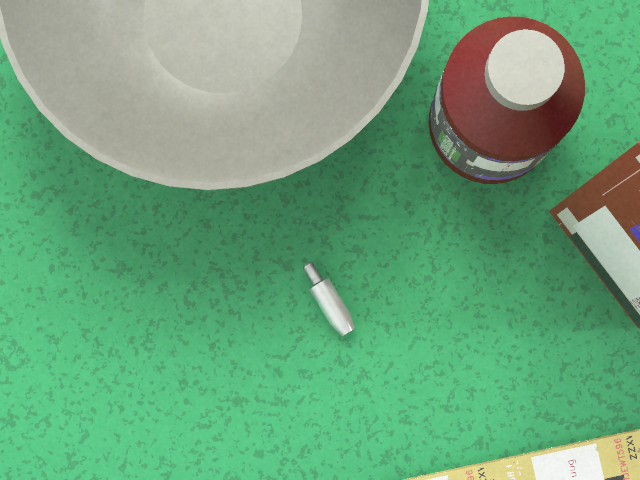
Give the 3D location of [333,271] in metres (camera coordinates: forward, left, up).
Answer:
(0.721, -0.006, -0.015)

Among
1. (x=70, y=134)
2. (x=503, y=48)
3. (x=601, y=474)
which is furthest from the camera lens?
(x=601, y=474)

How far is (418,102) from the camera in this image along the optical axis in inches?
28.69

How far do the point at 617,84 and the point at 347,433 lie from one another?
0.686 ft

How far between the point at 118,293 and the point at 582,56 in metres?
0.25

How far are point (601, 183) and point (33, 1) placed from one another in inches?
10.55

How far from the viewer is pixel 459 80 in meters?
0.63

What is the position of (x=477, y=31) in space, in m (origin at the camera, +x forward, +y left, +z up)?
(0.639, -0.066, 0.087)

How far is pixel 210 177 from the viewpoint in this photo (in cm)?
67.5

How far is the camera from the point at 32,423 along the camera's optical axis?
715 mm

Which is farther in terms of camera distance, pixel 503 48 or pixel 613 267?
pixel 613 267

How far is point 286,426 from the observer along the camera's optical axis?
0.71m

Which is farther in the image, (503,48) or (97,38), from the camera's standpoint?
(97,38)

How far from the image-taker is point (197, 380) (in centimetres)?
71.6

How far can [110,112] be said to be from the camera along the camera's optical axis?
70.0 cm

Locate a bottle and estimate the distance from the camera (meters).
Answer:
[505, 99], 0.602 meters

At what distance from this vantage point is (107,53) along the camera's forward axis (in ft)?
2.36
